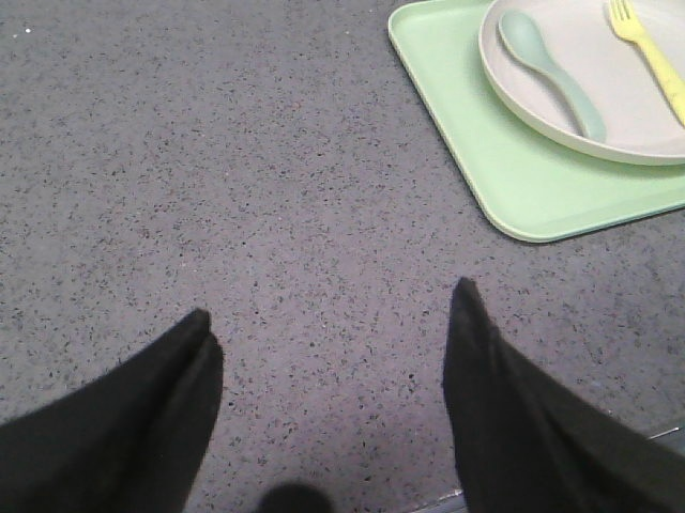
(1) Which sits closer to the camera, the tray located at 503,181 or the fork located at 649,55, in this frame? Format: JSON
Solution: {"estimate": "tray"}
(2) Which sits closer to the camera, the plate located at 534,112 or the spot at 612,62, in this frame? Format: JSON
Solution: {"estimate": "plate located at 534,112"}
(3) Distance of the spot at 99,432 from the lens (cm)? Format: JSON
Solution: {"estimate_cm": 6.9}
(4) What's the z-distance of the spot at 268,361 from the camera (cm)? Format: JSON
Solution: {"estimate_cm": 30.5}
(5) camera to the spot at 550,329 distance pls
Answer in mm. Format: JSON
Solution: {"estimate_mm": 316}
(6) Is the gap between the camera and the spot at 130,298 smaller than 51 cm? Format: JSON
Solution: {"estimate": true}
